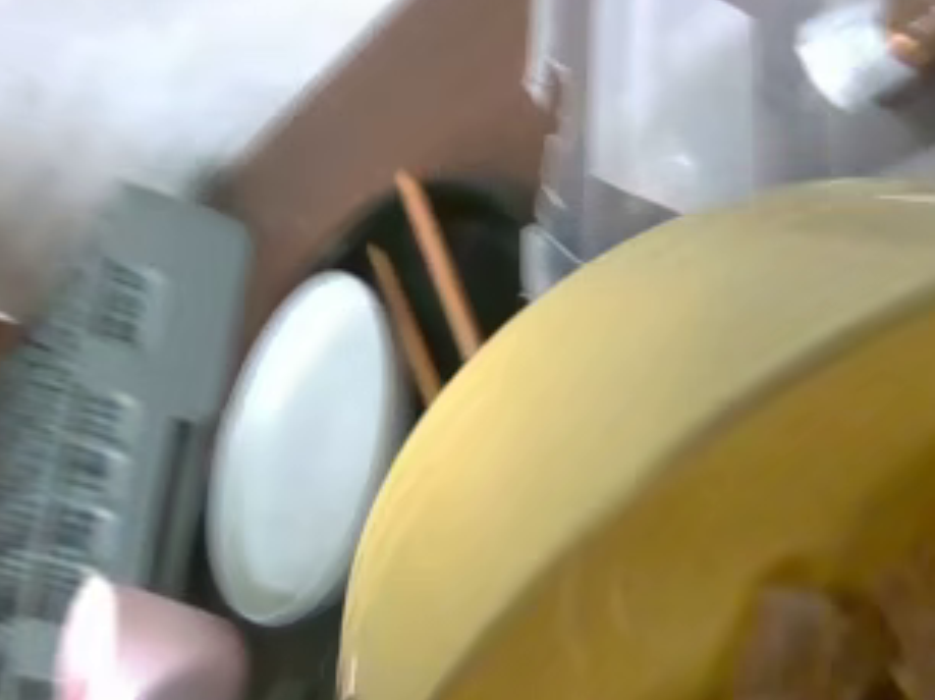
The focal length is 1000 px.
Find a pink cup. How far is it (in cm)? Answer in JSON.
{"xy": [148, 652], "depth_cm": 50.8}
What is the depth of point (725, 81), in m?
0.291
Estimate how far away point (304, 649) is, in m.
0.492
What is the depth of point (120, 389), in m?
0.674
